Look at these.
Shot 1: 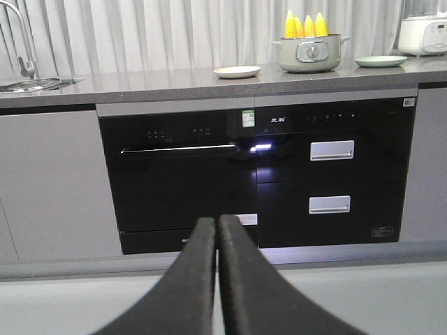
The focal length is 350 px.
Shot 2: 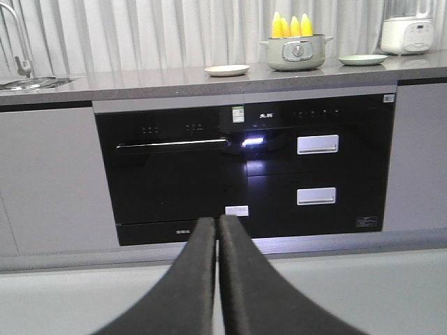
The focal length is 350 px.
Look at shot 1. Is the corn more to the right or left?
Right.
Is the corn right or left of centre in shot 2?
Right.
